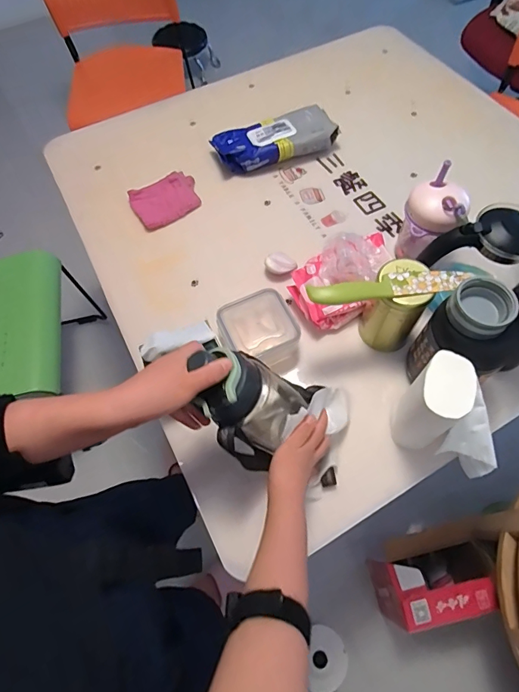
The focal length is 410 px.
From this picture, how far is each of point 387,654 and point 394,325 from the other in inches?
42.14

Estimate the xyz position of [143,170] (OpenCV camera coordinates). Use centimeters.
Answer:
(-25.3, -38.7, 88.7)

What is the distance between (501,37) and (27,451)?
191.2 cm

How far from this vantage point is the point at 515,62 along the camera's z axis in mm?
1285

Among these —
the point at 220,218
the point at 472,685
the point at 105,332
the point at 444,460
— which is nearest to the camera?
the point at 444,460

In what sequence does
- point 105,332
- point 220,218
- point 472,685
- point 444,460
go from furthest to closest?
point 105,332 > point 472,685 > point 220,218 > point 444,460

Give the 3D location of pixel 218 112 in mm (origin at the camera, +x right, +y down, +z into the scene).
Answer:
(-99, -566, 969)

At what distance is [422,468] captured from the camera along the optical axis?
1.934ft

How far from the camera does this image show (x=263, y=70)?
40.92 inches

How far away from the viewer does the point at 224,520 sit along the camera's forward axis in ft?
1.97

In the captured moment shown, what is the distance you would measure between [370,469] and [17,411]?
456 millimetres

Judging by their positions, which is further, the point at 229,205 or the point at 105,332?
the point at 105,332

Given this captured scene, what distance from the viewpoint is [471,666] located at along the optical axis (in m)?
1.11

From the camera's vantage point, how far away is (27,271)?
1169 millimetres

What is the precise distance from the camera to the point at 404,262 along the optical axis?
582mm

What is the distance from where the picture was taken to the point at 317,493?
59.1 cm

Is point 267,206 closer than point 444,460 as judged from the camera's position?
No

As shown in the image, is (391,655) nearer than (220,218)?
No

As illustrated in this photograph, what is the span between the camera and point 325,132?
83.8 centimetres

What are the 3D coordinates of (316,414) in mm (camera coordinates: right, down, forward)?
(75, 88, 547)

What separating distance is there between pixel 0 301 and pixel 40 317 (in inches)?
4.20

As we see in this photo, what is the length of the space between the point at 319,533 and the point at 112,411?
0.34 metres

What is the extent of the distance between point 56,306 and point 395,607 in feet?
3.93
